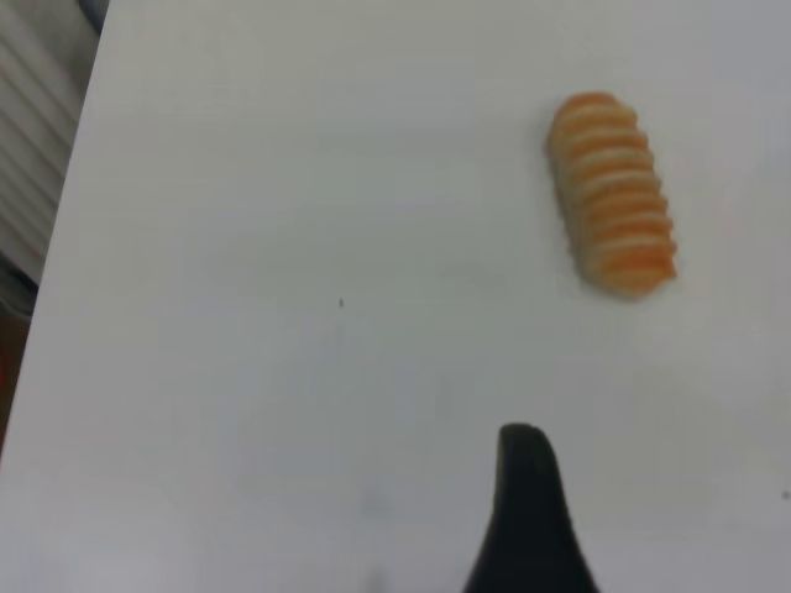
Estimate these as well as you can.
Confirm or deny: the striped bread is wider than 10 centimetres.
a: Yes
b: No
b
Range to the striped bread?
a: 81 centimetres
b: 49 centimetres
b
